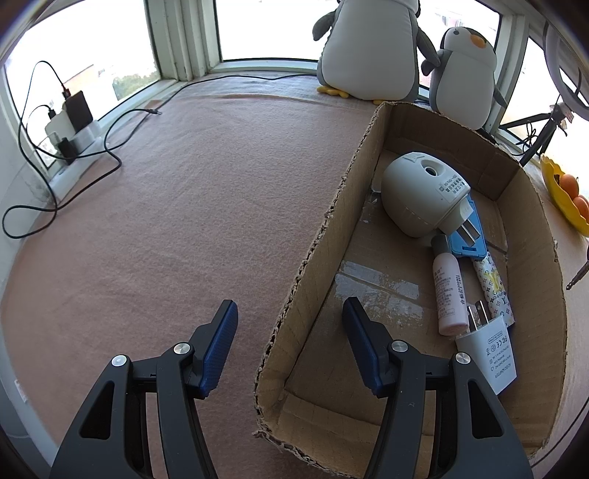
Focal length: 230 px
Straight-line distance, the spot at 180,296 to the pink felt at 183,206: 3 inches.
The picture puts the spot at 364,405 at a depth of 4 inches.
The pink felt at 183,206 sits 7 inches from the camera.
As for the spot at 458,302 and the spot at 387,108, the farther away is the spot at 387,108.
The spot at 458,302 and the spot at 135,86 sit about 25 inches from each other.
